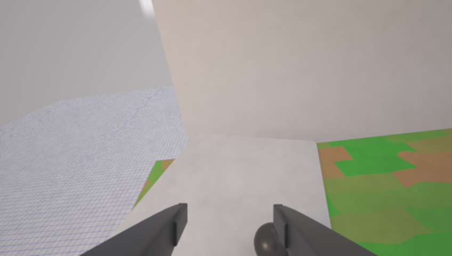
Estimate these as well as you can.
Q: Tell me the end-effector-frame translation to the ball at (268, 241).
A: Right by 3.9 cm, down by 4.6 cm, forward by 3.8 cm
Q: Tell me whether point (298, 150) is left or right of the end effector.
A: Right
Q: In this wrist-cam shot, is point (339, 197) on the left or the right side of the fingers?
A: Right
